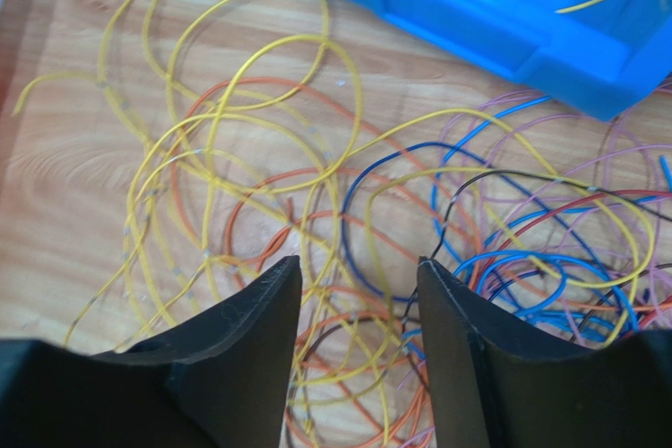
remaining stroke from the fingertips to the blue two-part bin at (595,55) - 0.06 m
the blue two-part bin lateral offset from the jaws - 0.08 m right
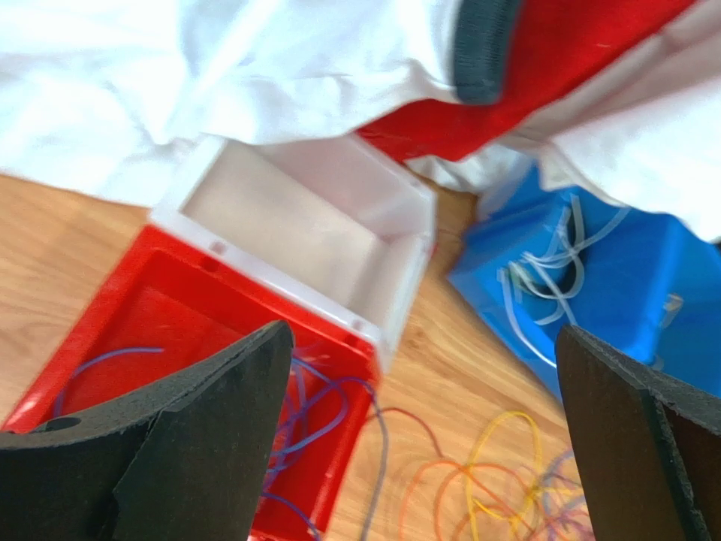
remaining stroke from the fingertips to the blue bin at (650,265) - 0.23 m
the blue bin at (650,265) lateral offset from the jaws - 0.21 m right
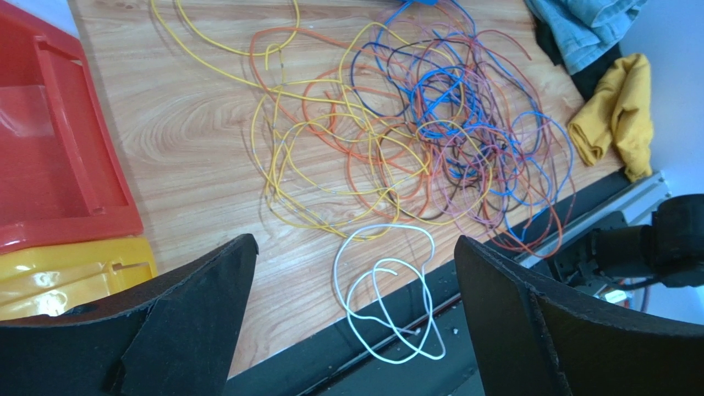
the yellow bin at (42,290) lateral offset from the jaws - 0.16 m left
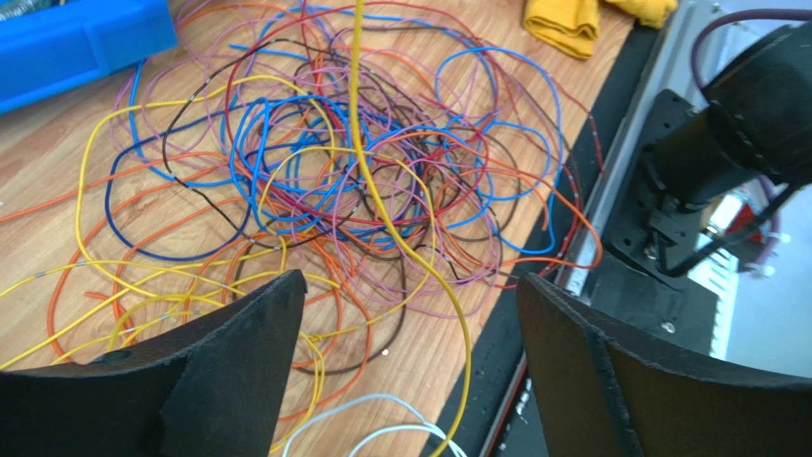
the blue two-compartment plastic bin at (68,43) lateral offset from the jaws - 0.17 m left
